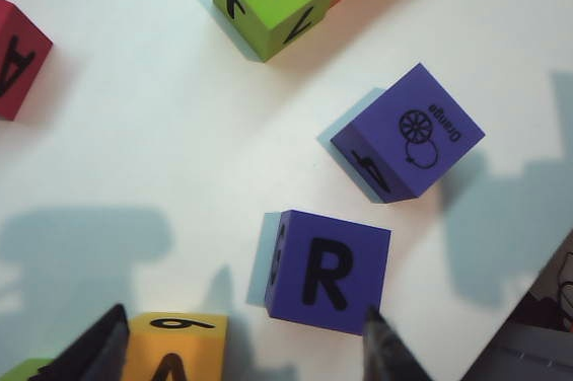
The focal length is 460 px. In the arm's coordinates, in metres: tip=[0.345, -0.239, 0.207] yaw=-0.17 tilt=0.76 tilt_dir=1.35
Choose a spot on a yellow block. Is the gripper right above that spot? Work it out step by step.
Yellow block: pixel (174, 352)
Spot straight below the gripper: (256, 281)
Gap right in the image ≈ -0.034 m
Gap up in the image ≈ -0.028 m
Image right, in the arm's axes = (cos(yaw), sin(yaw)) = (cos(-0.17), sin(-0.17)) = (0.986, -0.169)
Image up, in the arm's axes = (-sin(yaw), cos(yaw)) = (0.169, 0.986)
Move = gap right × image right + gap up × image up = -0.034 × (0.986, -0.169) + (-0.028) × (0.169, 0.986) = (-0.038, -0.022) m
Target = tip + move = (0.345, -0.239) + (-0.038, -0.022) = (0.307, -0.261) m
Length of the move = √((-0.038)² + (-0.022)²) = 0.044 m
Lined up (within 0.02 m)? 0.044 ≥ 0.02, so no
